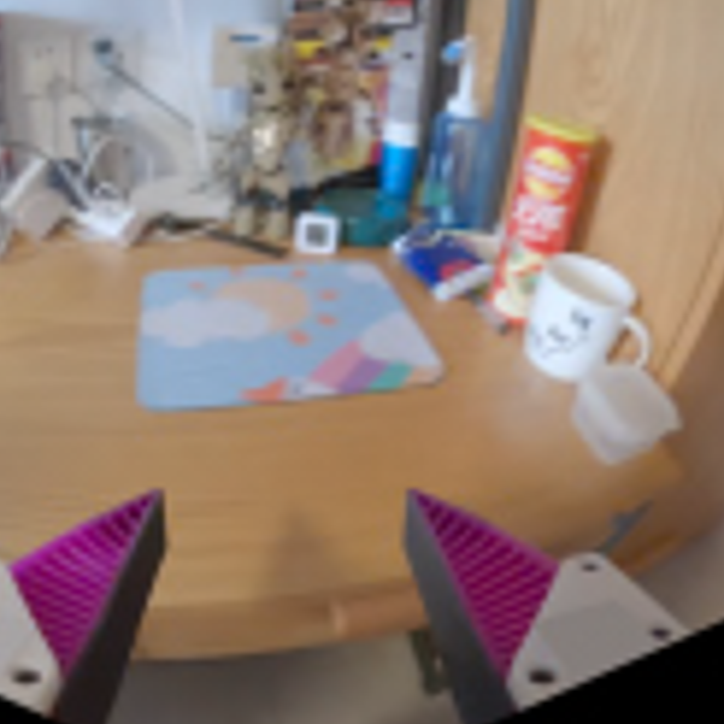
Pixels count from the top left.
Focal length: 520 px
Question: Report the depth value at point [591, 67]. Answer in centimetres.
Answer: 42.5 cm

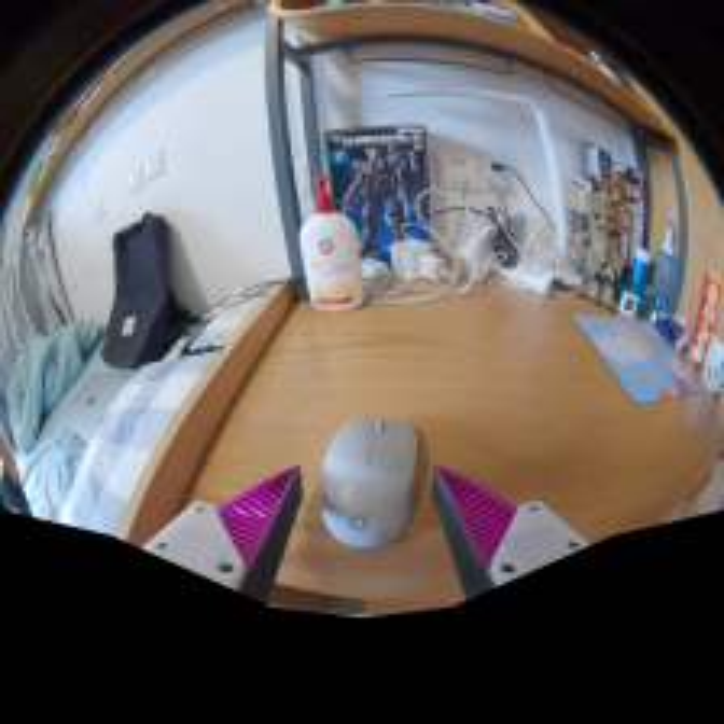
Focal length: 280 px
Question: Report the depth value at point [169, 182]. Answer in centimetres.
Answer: 53.3 cm

